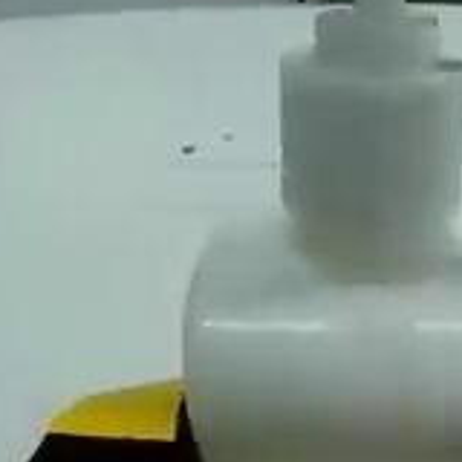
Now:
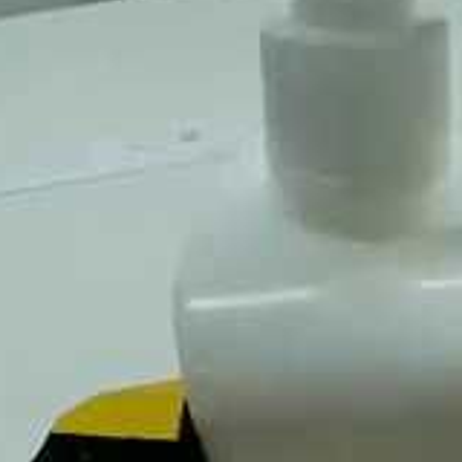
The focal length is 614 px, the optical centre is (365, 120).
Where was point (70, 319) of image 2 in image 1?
hidden
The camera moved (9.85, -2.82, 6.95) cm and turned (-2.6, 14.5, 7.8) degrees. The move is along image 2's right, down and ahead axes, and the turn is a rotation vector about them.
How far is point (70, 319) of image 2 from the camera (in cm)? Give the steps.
Match in image 1: hidden, so can't triangulate
Depth by eye ≈ 24.2 cm
